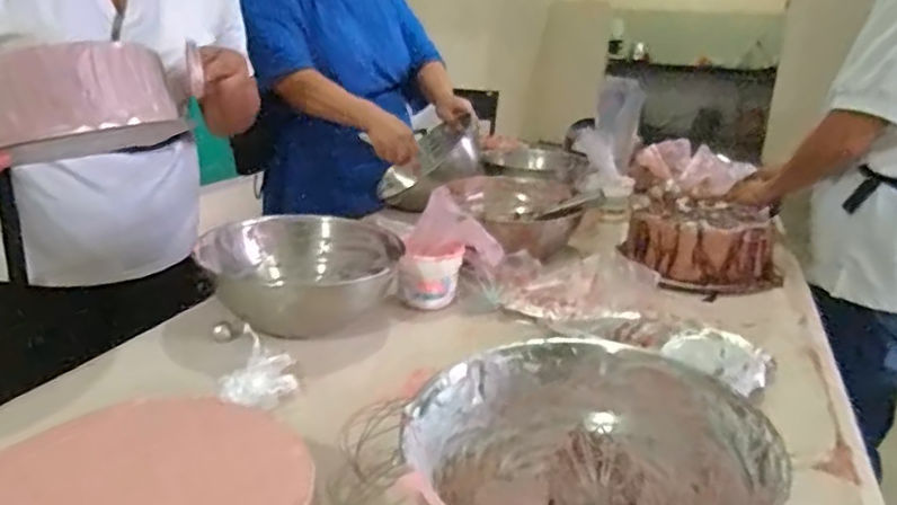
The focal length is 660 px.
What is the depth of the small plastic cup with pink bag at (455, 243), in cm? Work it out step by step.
Edge pixels: (399, 299), (479, 223)
Actual size ≈ 14.5 cm
Apparent size = √((479 - 399)² + (299 - 223)²) = 110 px
Distance from the camera = focal length × actual size / apparent size = 660 × 14.5 / 110 = 87.0 cm
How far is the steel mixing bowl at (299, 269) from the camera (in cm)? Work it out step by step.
Edge pixels: (193, 254), (402, 254)
Actual size ≈ 25.7 cm
Apparent size = 402 - 193 = 209 px
Distance from the camera = focal length × actual size / apparent size = 660 × 25.7 / 209 = 81.2 cm
